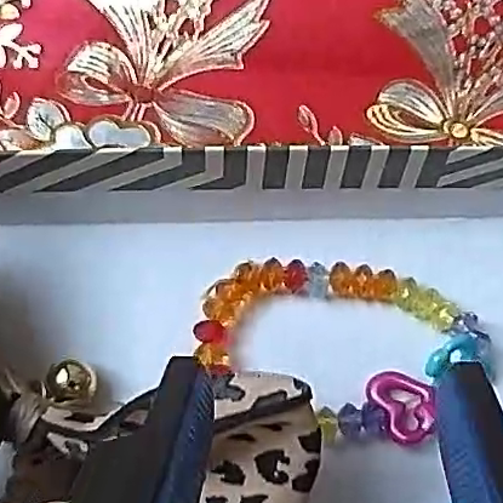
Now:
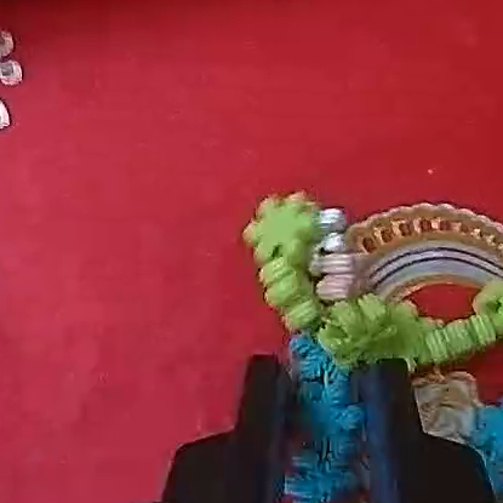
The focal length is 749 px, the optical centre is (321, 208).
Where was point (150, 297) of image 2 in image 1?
out of view
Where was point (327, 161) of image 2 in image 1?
out of view
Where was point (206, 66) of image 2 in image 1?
out of view
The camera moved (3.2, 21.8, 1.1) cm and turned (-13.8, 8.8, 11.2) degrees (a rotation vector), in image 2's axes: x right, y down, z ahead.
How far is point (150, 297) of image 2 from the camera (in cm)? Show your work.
In image 1: out of view, so can't triangulate
Estimated depth ≈ 13.0 cm
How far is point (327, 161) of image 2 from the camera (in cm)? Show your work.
In image 1: out of view, so can't triangulate
Estimated depth ≈ 14.3 cm
